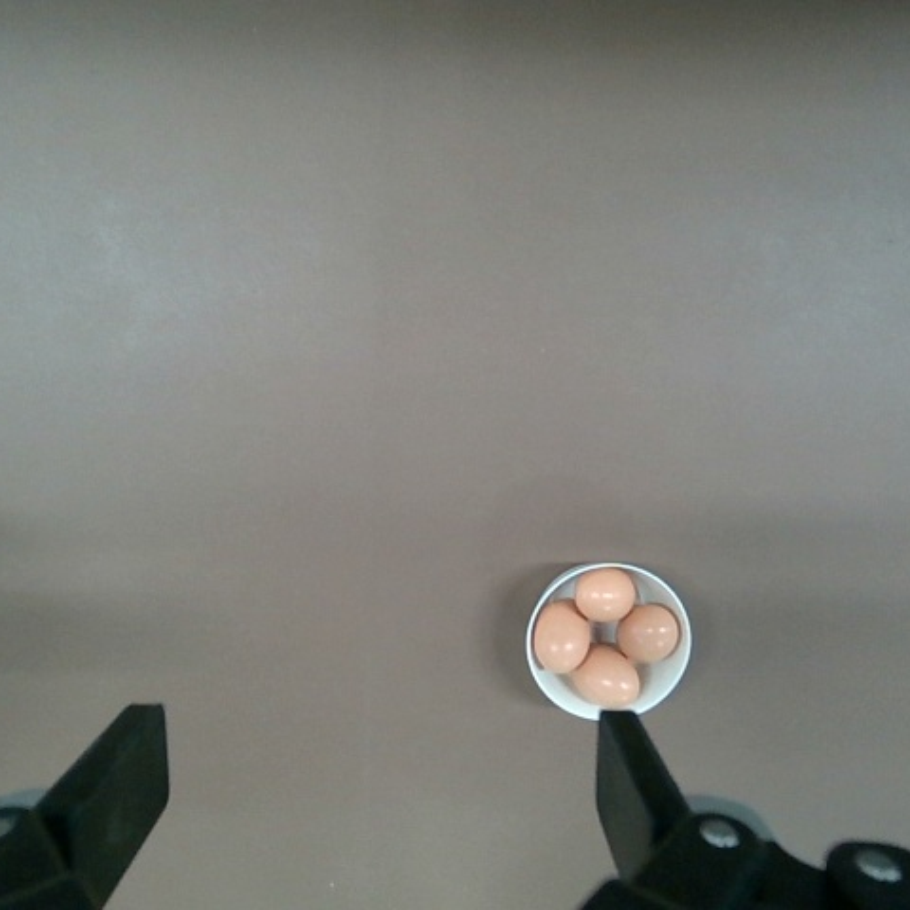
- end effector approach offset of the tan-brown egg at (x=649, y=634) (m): 0.349
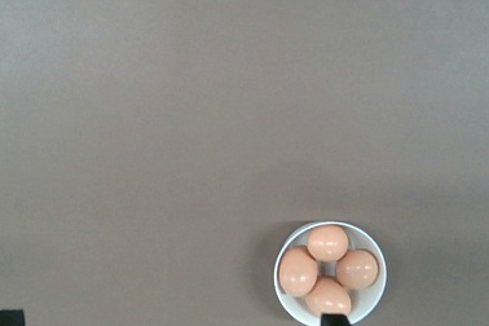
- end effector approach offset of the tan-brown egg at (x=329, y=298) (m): 0.343
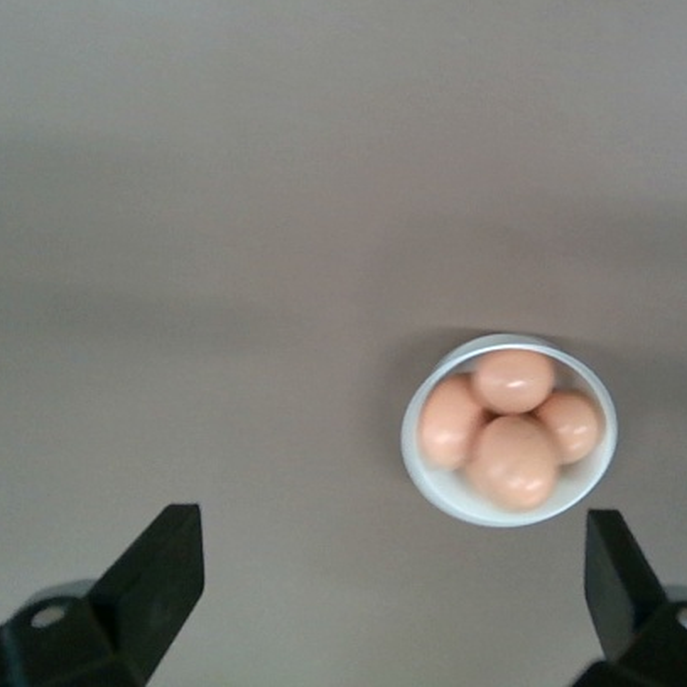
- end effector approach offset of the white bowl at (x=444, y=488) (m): 0.216
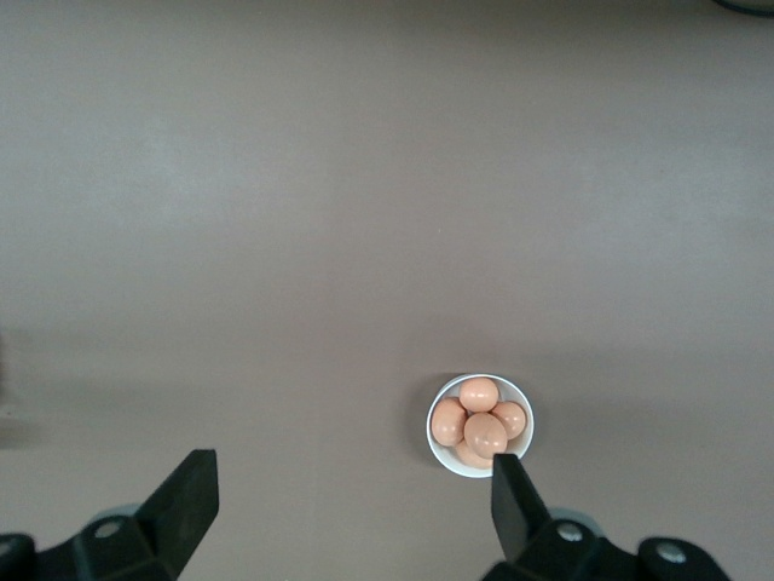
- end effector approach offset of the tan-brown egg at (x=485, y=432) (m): 0.310
